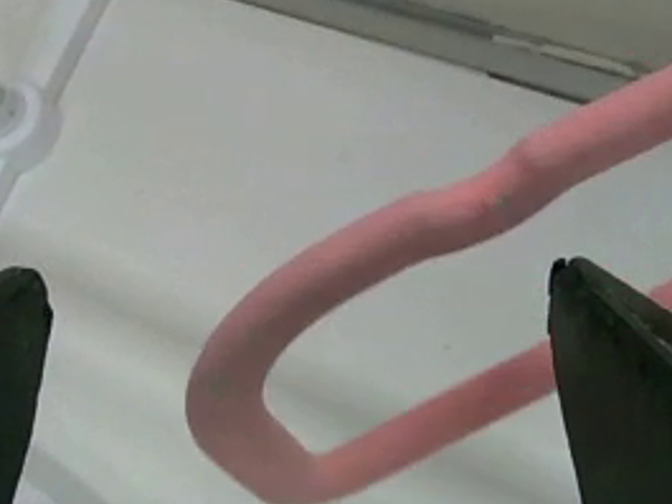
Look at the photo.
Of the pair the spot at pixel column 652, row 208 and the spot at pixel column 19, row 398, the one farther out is the spot at pixel column 652, row 208.
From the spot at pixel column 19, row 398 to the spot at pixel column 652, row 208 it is 46.2 cm.
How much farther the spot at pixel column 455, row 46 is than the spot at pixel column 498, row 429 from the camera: 9.5 cm.
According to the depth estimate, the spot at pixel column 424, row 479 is 51.8 cm from the camera.
